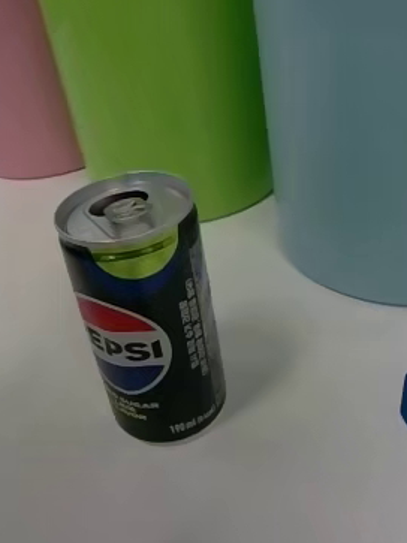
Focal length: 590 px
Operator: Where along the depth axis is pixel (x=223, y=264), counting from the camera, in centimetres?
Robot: 36.4 centimetres
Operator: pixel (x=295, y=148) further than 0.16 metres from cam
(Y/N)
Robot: Y
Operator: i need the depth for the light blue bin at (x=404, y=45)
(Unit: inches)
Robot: 9.3 inches
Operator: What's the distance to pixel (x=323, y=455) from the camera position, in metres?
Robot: 0.241 metres
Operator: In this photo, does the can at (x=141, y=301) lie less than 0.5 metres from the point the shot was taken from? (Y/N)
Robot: Y
